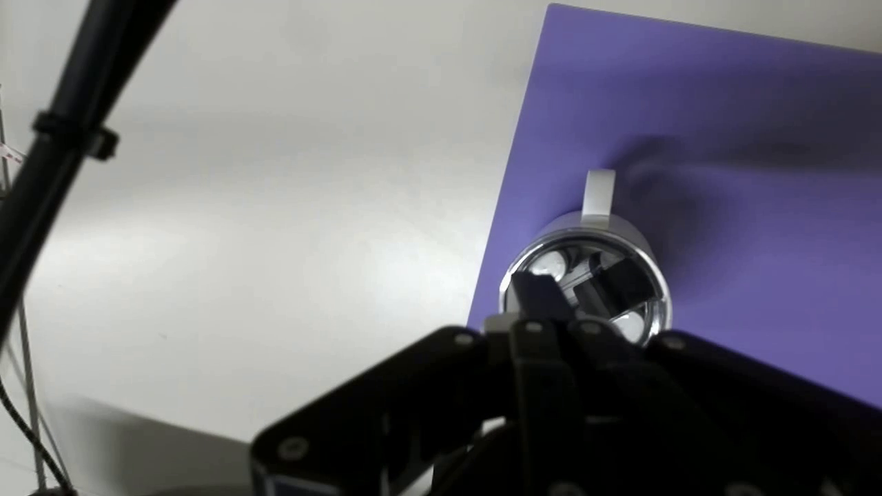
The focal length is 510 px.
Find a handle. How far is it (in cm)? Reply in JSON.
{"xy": [598, 193], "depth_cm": 26.5}
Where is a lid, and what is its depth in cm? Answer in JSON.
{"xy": [592, 257], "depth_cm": 26.6}
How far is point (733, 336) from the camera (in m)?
0.34
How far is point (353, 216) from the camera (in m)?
0.41
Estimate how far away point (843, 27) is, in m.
0.29
